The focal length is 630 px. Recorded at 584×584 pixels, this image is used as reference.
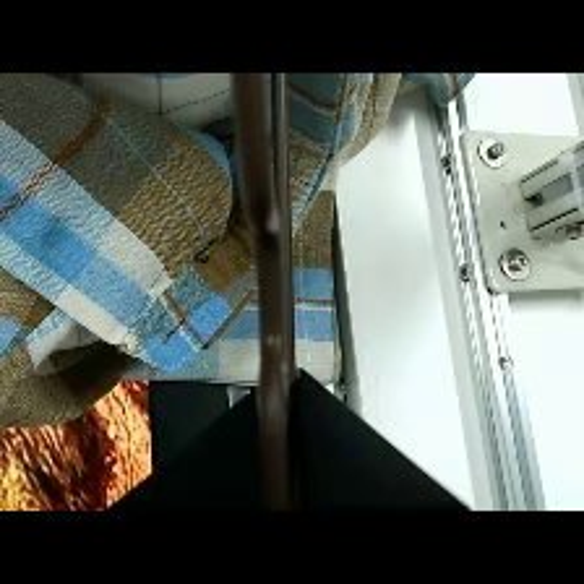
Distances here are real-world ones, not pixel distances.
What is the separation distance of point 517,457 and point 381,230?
0.139 metres

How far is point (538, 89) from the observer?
1.319 ft

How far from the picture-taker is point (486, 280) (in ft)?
1.106

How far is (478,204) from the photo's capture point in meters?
0.342

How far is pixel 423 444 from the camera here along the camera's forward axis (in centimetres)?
32.3

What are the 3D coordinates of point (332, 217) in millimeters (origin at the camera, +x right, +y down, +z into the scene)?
(32, -46, 342)

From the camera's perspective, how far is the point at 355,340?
327mm

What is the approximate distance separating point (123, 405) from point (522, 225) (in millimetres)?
234

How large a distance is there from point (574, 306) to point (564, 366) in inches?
1.48

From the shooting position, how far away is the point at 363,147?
34.1cm

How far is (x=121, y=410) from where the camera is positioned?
301 mm

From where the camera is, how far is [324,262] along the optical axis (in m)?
0.335

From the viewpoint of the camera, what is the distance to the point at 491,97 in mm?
386

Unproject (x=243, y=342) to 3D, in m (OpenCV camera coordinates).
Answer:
(-0.015, 0.020, 0.313)

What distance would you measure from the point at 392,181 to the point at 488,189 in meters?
0.053

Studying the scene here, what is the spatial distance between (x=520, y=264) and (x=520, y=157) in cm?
6.5

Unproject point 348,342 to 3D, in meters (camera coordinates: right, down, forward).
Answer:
(0.039, 0.021, 0.327)

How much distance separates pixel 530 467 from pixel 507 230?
0.126 metres
